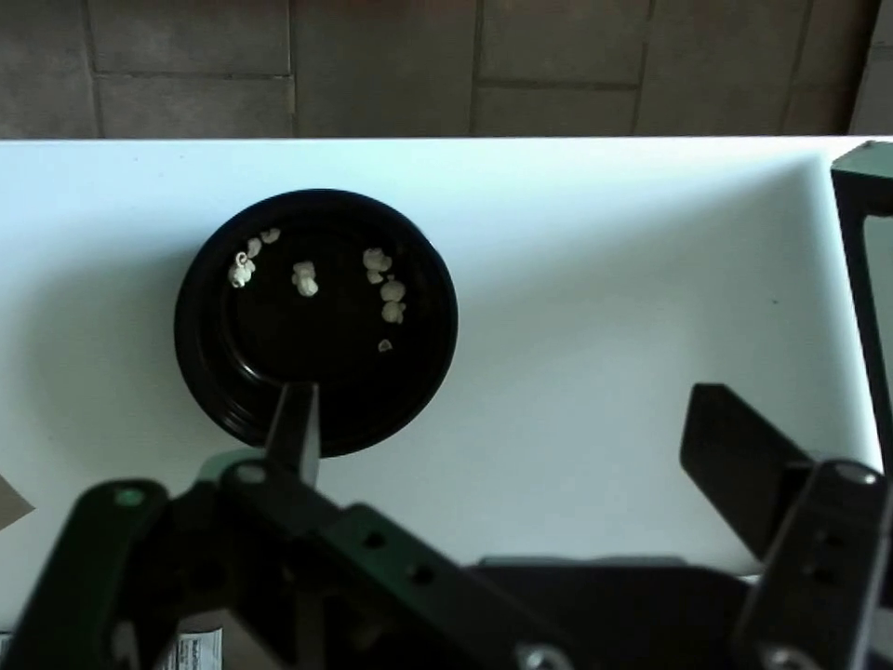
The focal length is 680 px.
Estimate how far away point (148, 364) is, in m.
0.474
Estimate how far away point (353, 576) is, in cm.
8.5
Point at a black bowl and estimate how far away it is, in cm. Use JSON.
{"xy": [265, 338], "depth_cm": 47.8}
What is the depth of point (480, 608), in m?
0.077
